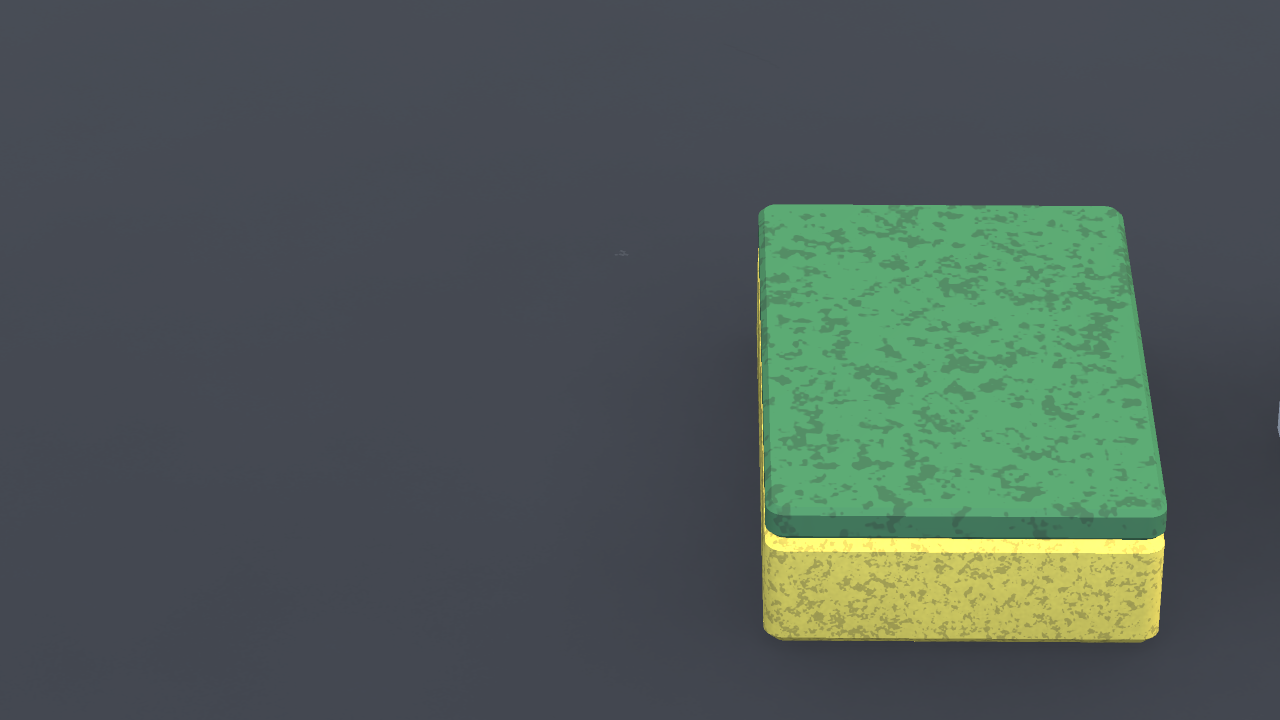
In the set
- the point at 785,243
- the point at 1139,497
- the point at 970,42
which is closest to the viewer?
the point at 1139,497

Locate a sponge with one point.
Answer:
(954, 426)

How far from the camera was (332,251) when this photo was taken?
89.9cm

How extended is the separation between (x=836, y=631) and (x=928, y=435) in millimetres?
36

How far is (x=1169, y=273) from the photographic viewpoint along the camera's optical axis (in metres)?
0.893

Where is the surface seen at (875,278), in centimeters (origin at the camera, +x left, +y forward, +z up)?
(-4.1, 83.8, 1.4)

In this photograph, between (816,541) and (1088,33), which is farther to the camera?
(1088,33)

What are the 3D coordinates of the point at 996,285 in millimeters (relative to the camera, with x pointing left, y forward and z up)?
(-62, 836, 13)

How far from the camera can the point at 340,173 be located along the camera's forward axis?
0.924 meters

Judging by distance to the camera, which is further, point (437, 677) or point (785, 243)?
point (785, 243)

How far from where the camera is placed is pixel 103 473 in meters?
0.834

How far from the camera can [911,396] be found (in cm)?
80.5

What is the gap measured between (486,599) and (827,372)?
0.069 m

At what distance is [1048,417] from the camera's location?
2.623 feet

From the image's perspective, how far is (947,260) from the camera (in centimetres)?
84.3

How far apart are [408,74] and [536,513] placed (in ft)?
0.529

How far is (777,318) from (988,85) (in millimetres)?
144

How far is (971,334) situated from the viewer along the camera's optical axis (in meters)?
0.822
